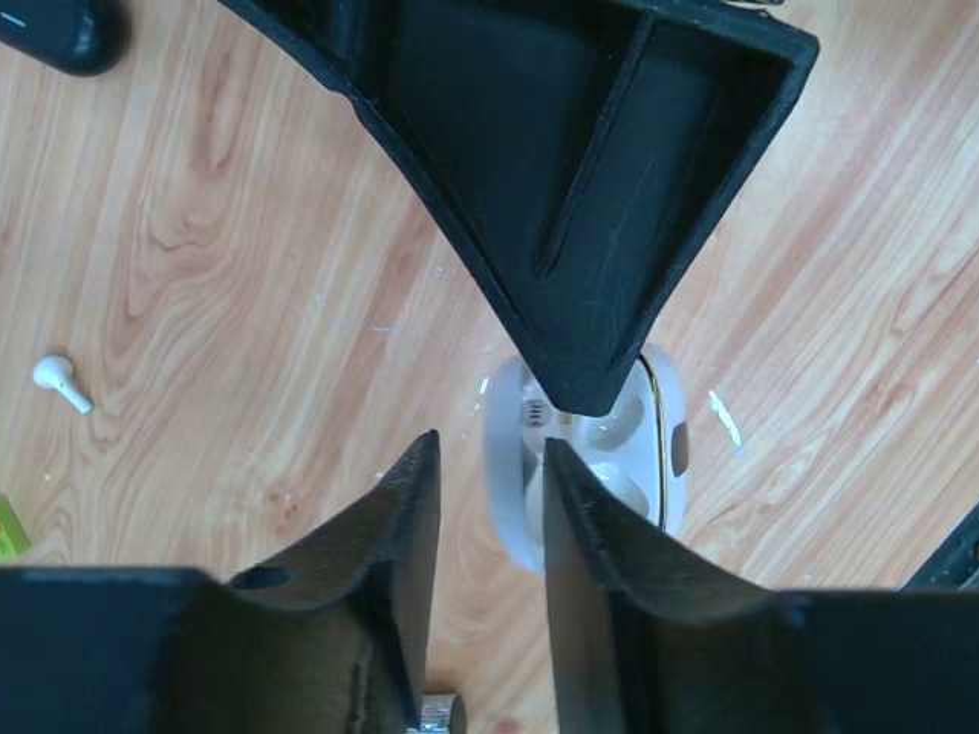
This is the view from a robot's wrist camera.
lateral offset of the white charging case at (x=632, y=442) from the gripper fingers?
1. right by 3 centimetres
2. left by 3 centimetres
Answer: 1
Do we move right or left to line up with the small white plastic earbud at (x=51, y=373)?
1. left
2. right
Answer: 1
what's the forward distance to the small white plastic earbud at (x=51, y=373) from the fingertips along the approach axis
1. 11 centimetres
2. 16 centimetres
3. 24 centimetres
Answer: 1
